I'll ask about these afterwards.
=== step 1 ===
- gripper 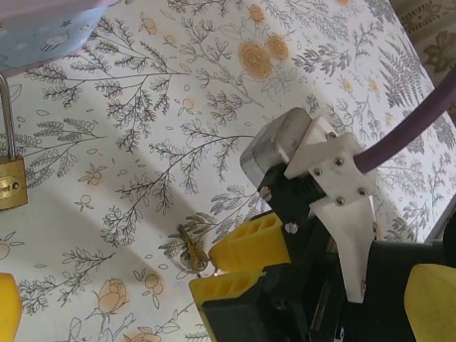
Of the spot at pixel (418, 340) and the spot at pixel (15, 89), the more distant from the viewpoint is the spot at pixel (15, 89).
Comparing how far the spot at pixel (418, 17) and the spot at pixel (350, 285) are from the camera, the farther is the spot at pixel (418, 17).
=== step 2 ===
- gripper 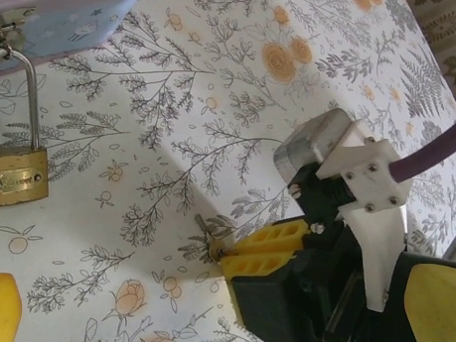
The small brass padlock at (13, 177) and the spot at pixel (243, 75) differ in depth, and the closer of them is the small brass padlock at (13, 177).
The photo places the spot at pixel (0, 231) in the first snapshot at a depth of 8 inches.
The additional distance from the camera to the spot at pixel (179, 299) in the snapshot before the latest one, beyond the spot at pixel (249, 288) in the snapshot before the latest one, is 2 inches.
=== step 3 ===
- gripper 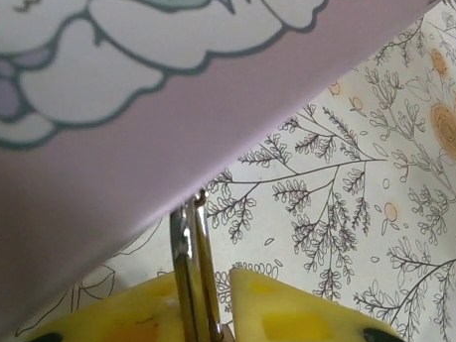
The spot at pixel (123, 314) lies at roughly 3 inches from the camera.
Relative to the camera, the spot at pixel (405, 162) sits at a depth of 8 inches.
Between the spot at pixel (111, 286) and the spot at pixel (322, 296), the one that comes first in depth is the spot at pixel (111, 286).
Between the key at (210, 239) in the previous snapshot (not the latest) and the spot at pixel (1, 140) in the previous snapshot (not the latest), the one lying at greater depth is the key at (210, 239) in the previous snapshot (not the latest).
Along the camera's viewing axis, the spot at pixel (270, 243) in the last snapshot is 5 inches out.
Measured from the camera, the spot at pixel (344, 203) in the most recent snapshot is 7 inches away.
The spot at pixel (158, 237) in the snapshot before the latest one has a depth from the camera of 9 inches.
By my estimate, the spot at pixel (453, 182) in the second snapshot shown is 20 inches from the camera.
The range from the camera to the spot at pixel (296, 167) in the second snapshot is 7 inches.
